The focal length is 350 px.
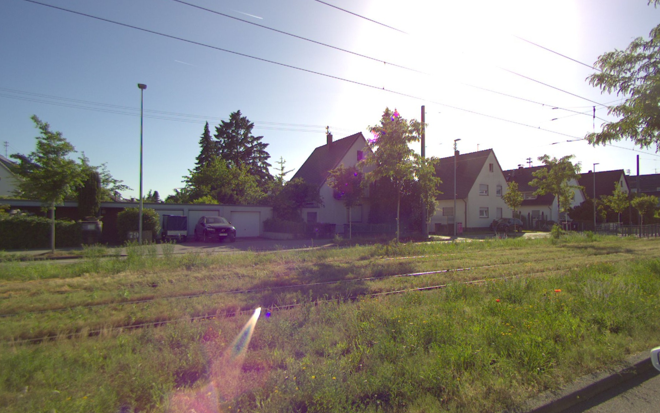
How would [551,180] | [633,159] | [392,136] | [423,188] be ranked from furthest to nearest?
[633,159], [423,188], [551,180], [392,136]

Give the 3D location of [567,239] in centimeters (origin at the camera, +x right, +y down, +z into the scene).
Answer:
(1325, 177, 1959)

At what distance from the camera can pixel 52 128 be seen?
15.0m

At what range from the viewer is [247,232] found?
93.4ft

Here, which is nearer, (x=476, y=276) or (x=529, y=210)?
(x=476, y=276)

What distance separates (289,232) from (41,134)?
14.4 metres

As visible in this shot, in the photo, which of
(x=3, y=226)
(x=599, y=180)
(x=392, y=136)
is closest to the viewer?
(x=392, y=136)

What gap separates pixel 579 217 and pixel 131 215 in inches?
1999

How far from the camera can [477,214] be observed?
1682 inches

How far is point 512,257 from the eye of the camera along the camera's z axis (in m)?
11.6

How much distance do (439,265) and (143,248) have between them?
28.5ft

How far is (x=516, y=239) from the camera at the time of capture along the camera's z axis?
18045mm

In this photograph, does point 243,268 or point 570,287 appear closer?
point 570,287

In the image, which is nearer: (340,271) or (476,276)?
(476,276)

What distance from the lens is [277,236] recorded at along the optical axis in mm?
23960

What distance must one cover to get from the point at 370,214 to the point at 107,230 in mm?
20654

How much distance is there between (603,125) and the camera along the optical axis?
7939 mm

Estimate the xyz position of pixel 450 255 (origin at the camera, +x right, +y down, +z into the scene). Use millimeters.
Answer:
(3974, 1562, 11597)

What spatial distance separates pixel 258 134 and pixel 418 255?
66204mm

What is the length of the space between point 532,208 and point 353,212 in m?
34.9

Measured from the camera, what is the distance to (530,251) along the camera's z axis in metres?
12.7

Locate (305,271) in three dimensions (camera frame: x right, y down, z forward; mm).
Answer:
(-574, 1477, 8285)

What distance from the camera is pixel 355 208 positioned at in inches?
1315
